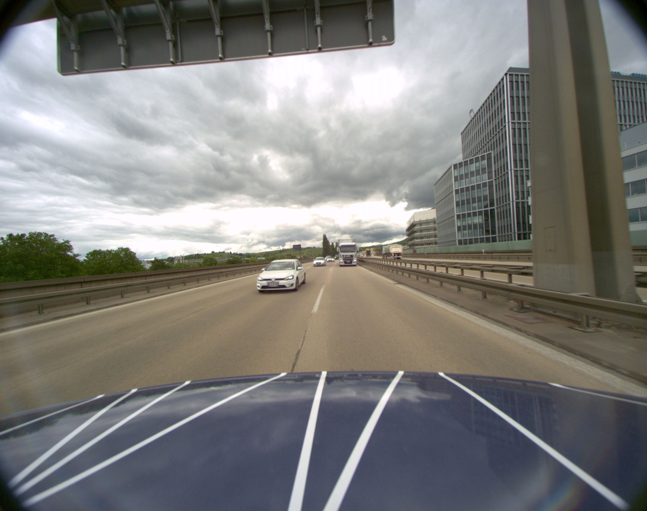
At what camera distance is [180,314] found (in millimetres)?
7233

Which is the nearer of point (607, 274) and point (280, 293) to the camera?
point (607, 274)

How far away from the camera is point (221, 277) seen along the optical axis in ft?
64.8

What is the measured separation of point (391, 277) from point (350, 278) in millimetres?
2666

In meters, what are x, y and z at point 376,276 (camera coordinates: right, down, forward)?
(3.78, 1.32, 16.70)

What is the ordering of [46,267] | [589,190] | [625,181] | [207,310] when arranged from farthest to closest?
[46,267], [207,310], [589,190], [625,181]

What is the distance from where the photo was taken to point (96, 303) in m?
9.29

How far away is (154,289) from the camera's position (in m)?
12.5

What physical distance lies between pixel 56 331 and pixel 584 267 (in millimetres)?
11830

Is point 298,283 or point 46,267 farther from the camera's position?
point 46,267

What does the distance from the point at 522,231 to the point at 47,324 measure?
268 feet

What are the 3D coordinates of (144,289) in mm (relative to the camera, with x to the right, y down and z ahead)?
(-8175, 1404, 10309)

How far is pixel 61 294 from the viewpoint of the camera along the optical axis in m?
8.28

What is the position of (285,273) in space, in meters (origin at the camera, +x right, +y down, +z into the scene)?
(-1.79, 0.69, 10.45)

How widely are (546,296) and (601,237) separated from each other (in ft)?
4.51

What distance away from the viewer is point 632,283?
13.2 feet

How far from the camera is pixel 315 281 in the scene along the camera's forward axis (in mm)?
15084

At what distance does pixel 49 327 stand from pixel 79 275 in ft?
267

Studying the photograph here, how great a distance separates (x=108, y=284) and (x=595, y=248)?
15.8m

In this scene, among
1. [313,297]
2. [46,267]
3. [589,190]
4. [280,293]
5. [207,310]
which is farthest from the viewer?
[46,267]

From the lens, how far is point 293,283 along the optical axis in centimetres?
982

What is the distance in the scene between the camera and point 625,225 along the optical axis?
4.03m
